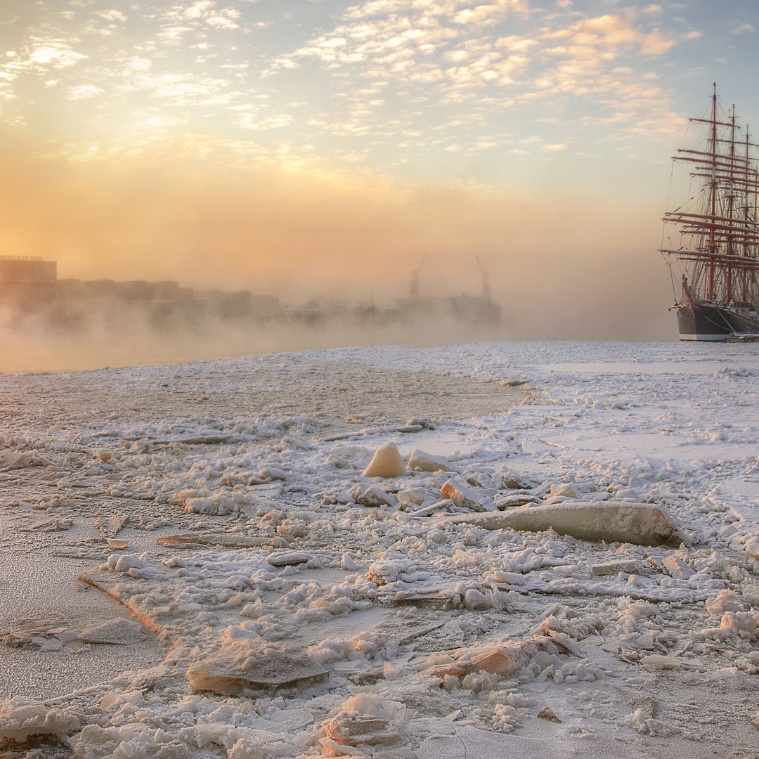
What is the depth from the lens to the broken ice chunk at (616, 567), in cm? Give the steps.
Edges: (591, 569), (642, 565)
True size across the line of sight ≈ 30.5 cm
Apparent size = √((642 − 591)² + (569 − 565)²) = 51 px
Focal length ≈ 730 px
Depth = focal length × true size / apparent size = 730 × 30.5 / 51 = 436.6 cm
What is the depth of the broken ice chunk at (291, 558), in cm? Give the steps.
Edges: (266, 560), (311, 556)
True size across the line of sight ≈ 28.0 cm
Apparent size = √((311 − 266)² + (560 − 556)²) = 45 px
Depth = focal length × true size / apparent size = 730 × 28.0 / 45 = 454.2 cm
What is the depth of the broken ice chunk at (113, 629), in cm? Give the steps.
Edges: (78, 634), (141, 637)
True size across the line of sight ≈ 30.2 cm
Apparent size = √((141 − 78)² + (637 − 634)²) = 63 px
Depth = focal length × true size / apparent size = 730 × 30.2 / 63 = 349.9 cm
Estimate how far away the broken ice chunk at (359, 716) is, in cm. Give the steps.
Edges: (322, 722), (405, 722)
True size across the line of sight ≈ 29.3 cm
Apparent size = 405 − 322 = 83 px
Depth = focal length × true size / apparent size = 730 × 29.3 / 83 = 257.7 cm
